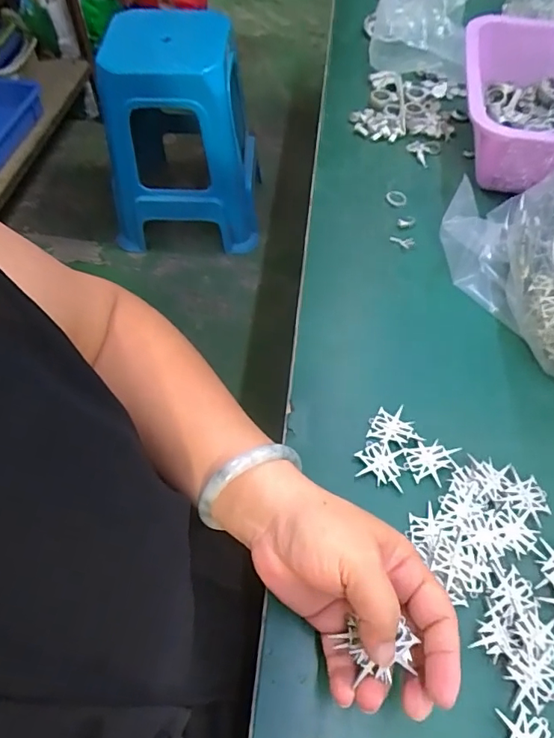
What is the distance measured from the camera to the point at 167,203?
4.503ft

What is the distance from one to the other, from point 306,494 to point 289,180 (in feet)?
4.41

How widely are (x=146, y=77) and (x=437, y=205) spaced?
890mm

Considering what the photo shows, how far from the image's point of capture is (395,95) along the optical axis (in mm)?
603

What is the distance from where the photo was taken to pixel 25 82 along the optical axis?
139.9 cm

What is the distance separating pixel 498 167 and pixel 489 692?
0.44 metres

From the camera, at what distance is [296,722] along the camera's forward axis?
0.891 ft

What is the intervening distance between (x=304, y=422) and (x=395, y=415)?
6.9 centimetres

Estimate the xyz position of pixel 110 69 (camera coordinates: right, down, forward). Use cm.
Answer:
(-35.8, -64.1, 111.6)

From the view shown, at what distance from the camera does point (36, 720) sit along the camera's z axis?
0.16 meters

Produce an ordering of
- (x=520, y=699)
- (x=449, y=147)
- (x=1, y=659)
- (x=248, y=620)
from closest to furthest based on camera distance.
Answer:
(x=1, y=659)
(x=520, y=699)
(x=248, y=620)
(x=449, y=147)

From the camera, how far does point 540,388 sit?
0.40 m

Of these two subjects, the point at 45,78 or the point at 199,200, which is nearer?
the point at 199,200

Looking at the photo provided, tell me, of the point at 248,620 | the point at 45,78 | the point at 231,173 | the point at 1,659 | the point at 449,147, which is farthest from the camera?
the point at 45,78

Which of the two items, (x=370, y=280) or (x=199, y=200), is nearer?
(x=370, y=280)

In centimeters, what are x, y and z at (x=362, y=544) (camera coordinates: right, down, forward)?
(4.2, 8.6, 24.1)

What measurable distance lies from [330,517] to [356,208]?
0.35 m

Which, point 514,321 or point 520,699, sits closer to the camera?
point 520,699

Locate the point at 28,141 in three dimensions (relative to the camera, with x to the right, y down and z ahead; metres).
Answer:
(-0.694, -0.633, 1.445)

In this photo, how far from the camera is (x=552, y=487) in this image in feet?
1.15

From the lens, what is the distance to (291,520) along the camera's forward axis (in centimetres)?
25.4

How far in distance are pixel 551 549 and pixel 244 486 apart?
208 millimetres

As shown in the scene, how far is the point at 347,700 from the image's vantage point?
0.24 metres
